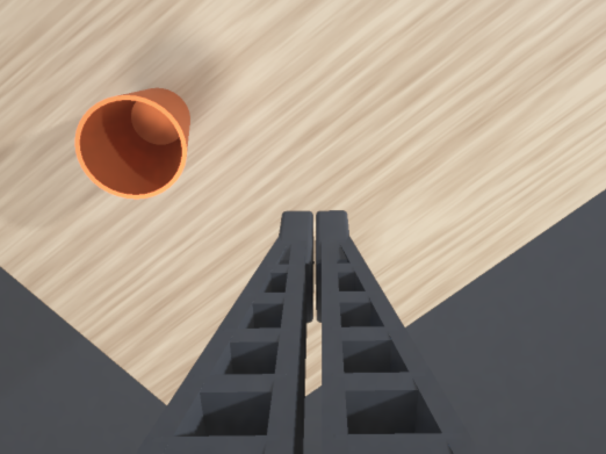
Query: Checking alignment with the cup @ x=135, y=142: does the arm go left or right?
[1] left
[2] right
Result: 1
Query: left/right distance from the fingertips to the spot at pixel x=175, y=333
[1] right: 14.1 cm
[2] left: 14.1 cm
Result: 2
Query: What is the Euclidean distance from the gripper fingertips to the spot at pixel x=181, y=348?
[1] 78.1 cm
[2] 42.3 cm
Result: 2
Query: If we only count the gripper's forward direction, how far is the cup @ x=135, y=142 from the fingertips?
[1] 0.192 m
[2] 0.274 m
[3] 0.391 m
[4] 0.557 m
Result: 2
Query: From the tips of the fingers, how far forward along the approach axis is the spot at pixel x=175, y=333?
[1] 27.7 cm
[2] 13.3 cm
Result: 1
